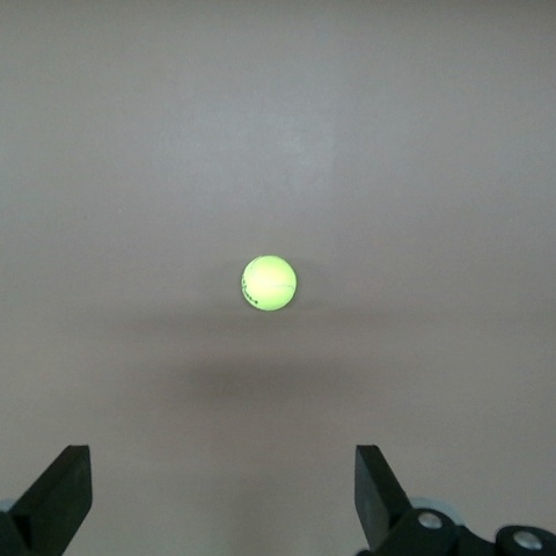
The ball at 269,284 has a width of 6.5 cm.
